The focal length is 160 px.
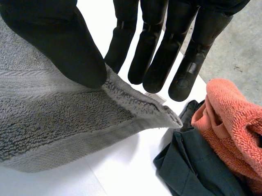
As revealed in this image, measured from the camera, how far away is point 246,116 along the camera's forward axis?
0.452ft

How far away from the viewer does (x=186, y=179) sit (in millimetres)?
186

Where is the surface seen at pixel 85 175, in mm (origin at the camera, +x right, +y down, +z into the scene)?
(-41, 74, 150)

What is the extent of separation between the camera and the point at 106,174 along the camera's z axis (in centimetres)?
16.3

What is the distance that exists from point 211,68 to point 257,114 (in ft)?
1.583

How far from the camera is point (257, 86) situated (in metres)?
0.504

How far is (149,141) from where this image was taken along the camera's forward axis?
0.229 metres

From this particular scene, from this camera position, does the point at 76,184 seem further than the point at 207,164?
No

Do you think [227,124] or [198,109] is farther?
[198,109]

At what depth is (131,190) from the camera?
171 mm

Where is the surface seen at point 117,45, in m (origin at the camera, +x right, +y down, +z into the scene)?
(-0.010, -0.046, 0.143)

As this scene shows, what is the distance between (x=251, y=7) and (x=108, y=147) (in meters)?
0.567

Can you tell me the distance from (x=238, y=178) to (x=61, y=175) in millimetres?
192

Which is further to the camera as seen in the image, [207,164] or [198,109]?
[198,109]

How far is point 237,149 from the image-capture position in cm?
16.8

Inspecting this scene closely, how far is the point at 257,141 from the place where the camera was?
141mm

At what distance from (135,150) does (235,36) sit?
1.678 feet
